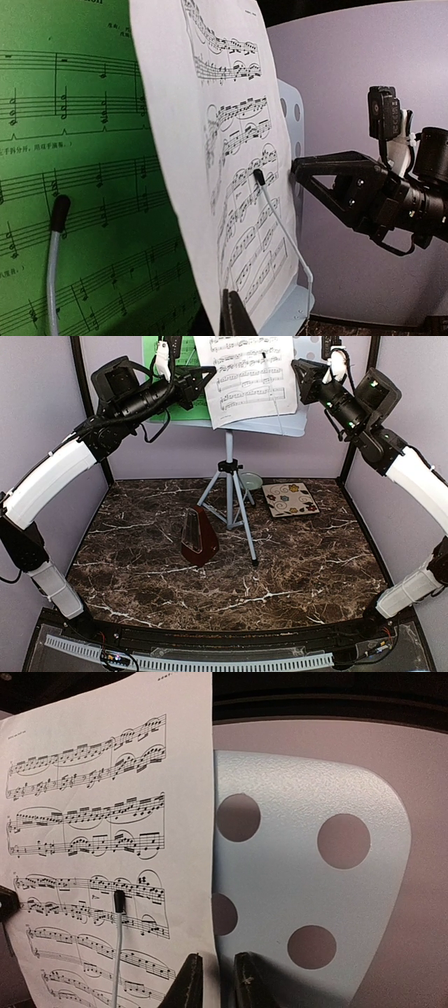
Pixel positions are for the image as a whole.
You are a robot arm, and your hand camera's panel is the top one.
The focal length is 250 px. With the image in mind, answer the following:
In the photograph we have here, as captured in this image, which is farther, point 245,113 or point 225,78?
point 245,113

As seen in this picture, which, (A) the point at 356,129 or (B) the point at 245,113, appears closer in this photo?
(B) the point at 245,113

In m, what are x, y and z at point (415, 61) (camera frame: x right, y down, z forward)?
(0.485, -0.267, 0.463)

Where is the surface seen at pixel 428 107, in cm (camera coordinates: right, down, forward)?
(51.7, -15.2, 47.2)

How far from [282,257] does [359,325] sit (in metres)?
0.69

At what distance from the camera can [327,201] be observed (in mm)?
239

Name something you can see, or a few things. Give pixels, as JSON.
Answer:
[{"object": "green music sheet", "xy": [55, 138]}]

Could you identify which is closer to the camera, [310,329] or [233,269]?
[233,269]

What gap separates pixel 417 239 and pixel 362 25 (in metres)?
0.56

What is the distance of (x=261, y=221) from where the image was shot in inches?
7.54

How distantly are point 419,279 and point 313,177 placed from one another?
667 millimetres

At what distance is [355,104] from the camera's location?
0.59 meters

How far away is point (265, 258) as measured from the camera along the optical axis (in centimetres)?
20.5

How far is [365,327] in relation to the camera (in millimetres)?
597

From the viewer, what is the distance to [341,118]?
61.9cm

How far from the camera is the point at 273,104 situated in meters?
0.21

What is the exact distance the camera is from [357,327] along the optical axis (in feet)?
1.99

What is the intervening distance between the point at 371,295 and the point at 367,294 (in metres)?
0.02
